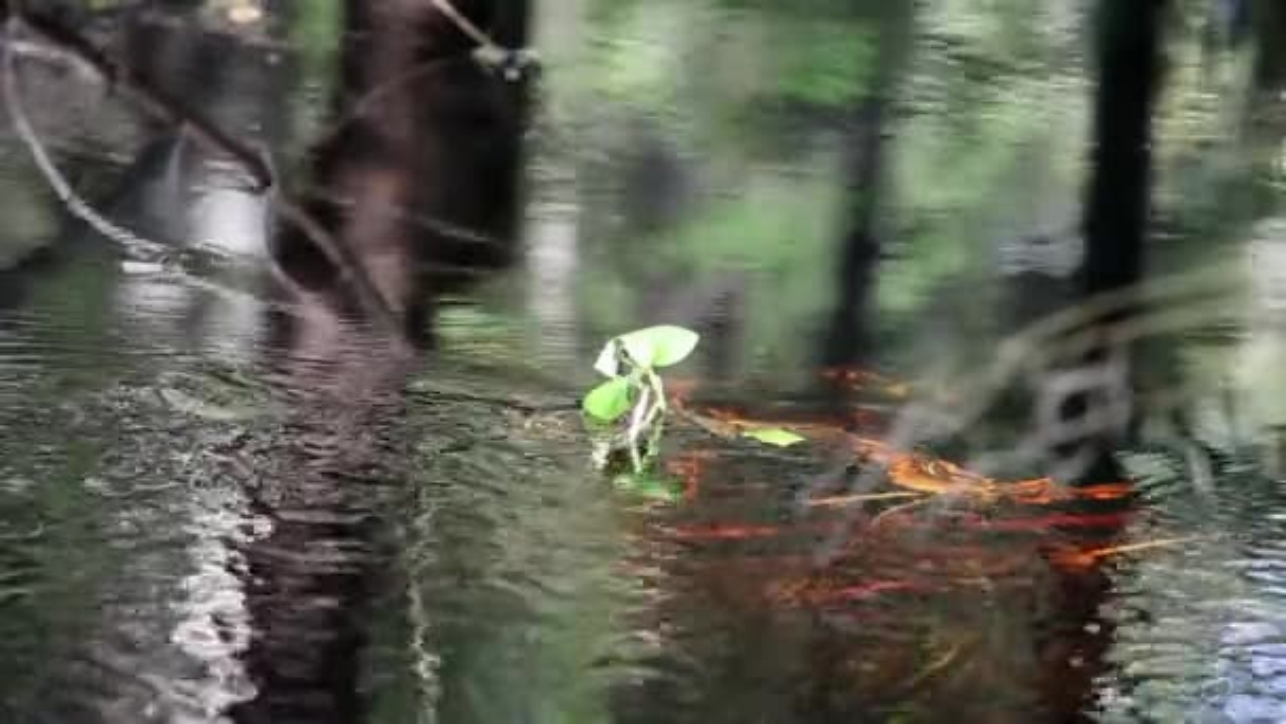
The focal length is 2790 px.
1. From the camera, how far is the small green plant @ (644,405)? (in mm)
The depth is 1996 millimetres.
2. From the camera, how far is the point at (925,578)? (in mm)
The depth is 1754 millimetres.
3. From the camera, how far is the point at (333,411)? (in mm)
The depth is 2041 millimetres.
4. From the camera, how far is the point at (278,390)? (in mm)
The depth is 2087 millimetres.
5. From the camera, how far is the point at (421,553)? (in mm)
The depth is 1745 millimetres.
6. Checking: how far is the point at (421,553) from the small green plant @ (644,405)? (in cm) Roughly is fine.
About 30 centimetres.
